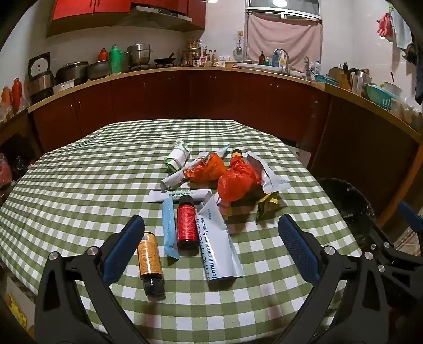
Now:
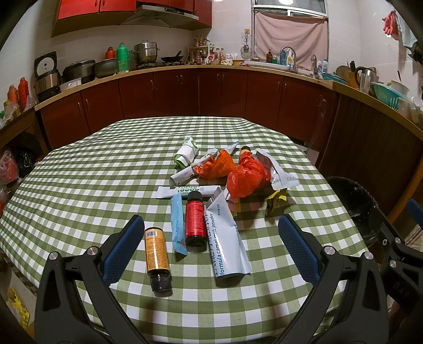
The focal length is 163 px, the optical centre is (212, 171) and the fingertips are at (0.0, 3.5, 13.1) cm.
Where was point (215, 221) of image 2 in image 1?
[206, 225]
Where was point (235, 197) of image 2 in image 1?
[226, 201]
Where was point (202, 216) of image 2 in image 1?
[193, 220]
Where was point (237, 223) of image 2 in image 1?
[228, 227]
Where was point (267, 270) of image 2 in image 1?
[260, 273]
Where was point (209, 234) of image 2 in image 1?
[200, 238]
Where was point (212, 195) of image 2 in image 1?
[203, 199]
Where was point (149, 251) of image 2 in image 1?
[141, 256]
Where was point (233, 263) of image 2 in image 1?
[224, 266]
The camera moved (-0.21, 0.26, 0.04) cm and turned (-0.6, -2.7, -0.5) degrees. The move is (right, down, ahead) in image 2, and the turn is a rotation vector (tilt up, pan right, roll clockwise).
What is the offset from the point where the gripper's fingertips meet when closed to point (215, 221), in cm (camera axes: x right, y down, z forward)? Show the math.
Same point in image 1: (206, 225)
Lens distortion: small
Corrected for the turn = (206, 225) rotated by (0.6, 2.7, 0.5) degrees = (213, 223)
Shift in x = 213 - 215 = -2 px, too small to triangulate
Depth: about 18.3 cm
Right of the camera = (x - centre x) * depth / focal length = (215 - 212) * 18.3 / 163 = 0.3 cm
Down from the camera = (y - centre y) * depth / focal length = (221 - 171) * 18.3 / 163 = 5.6 cm
From the fingertips = (right, down, depth) - fingertips = (0.3, 5.6, 18.3) - (0.0, 3.5, 13.1) = (0.3, 2.1, 5.2) cm
Is that point where the fingertips would close? no
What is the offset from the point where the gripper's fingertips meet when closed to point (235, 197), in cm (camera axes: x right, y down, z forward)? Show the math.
Same point in image 1: (226, 201)
Lens distortion: small
Corrected for the turn = (226, 201) rotated by (0.6, 2.7, 0.5) degrees = (233, 200)
Shift in y = 200 - 197 = 3 px, too small to triangulate
Depth: about 19.4 cm
Right of the camera = (x - centre x) * depth / focal length = (235 - 212) * 19.4 / 163 = 2.7 cm
Down from the camera = (y - centre y) * depth / focal length = (197 - 171) * 19.4 / 163 = 3.1 cm
From the fingertips = (right, down, depth) - fingertips = (2.7, 3.1, 19.4) - (0.0, 3.5, 13.1) = (2.7, -0.4, 6.3) cm
Is that point where the fingertips would close? no
